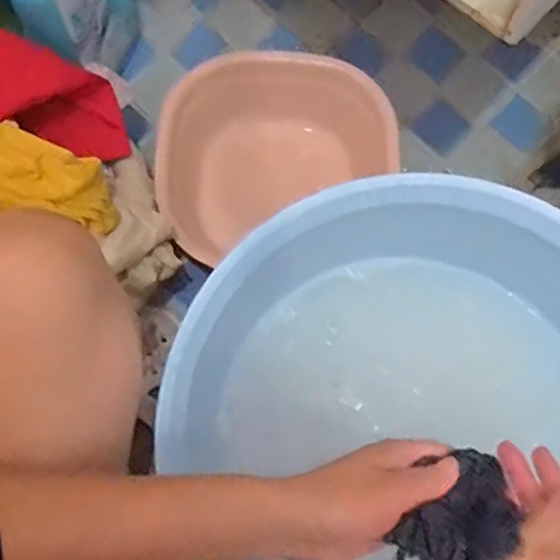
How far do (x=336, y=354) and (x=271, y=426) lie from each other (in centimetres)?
8.7

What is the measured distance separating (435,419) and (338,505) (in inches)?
9.06

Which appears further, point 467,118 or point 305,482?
point 467,118

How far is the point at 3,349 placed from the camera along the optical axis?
0.364m

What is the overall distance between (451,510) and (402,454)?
0.044 metres

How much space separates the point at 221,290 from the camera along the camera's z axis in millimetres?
504

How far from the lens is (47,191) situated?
0.599 m

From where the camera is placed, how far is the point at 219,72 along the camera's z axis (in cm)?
78.9

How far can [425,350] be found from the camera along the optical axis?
596mm

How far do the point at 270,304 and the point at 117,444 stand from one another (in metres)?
0.212

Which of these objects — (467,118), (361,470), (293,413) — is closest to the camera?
(361,470)

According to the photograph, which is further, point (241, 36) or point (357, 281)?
point (241, 36)

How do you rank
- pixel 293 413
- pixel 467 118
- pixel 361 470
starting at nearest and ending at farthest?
pixel 361 470, pixel 293 413, pixel 467 118

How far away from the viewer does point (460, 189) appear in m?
0.538

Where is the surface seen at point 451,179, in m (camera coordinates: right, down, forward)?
(0.139, -0.081, 0.538)

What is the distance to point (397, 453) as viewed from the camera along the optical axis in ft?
1.294

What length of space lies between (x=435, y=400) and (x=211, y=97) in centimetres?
45.2

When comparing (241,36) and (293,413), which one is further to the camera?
(241,36)

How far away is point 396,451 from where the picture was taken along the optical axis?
39.5 centimetres

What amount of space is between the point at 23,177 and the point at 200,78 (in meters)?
0.277

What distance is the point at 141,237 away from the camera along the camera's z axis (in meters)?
0.669

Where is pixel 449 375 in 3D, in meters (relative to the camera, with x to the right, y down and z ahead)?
(0.151, 0.085, 0.588)

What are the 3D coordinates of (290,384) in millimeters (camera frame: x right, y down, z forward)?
(9, 91, 576)
